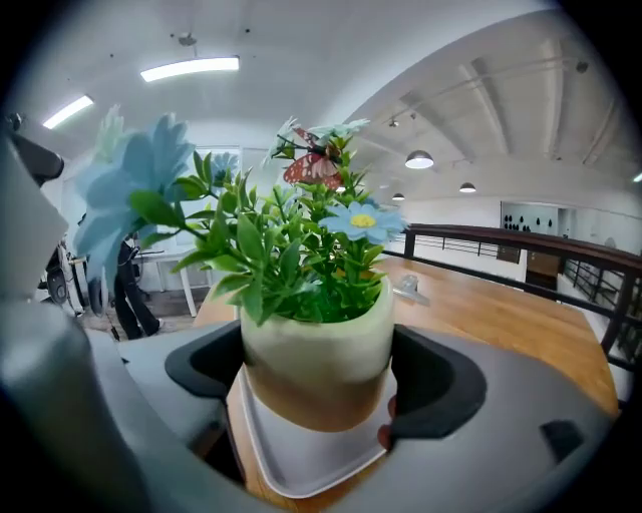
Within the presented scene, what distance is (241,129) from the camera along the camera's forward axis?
208.4cm

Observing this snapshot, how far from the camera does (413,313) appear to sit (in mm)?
335

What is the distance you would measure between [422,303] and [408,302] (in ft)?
0.138

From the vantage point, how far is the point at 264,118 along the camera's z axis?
218.5 centimetres

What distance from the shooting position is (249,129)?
2144mm

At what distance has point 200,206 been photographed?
206.9cm

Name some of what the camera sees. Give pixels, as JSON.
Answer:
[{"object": "potted flower", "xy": [316, 337]}]

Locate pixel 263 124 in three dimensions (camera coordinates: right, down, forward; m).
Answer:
(-1.031, -2.346, 2.214)

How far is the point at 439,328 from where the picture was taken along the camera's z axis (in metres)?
0.263

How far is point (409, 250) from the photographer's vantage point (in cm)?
99.7

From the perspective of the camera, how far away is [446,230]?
72.6cm

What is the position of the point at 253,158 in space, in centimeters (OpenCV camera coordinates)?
(-118.6, -167.6, 235.2)
